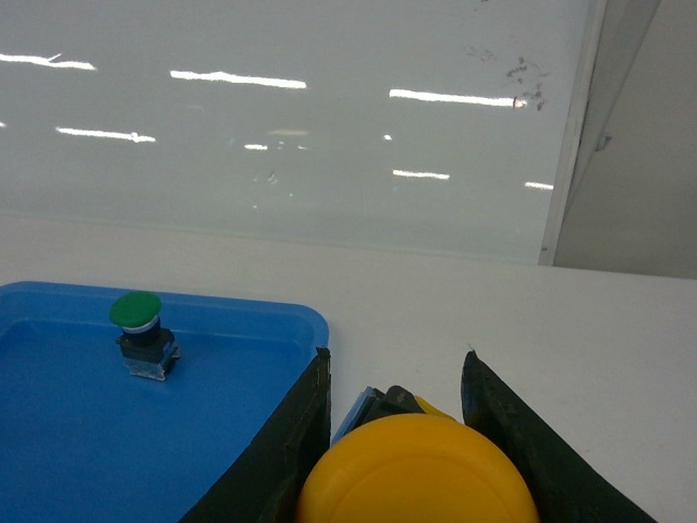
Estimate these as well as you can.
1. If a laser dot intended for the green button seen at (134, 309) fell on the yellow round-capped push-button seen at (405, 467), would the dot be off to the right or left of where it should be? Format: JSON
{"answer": "right"}
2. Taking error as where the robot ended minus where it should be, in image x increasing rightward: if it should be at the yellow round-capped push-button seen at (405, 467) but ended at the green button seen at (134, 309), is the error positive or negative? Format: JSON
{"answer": "negative"}
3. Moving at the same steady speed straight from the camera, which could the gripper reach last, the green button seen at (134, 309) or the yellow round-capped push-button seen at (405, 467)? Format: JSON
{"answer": "the green button"}
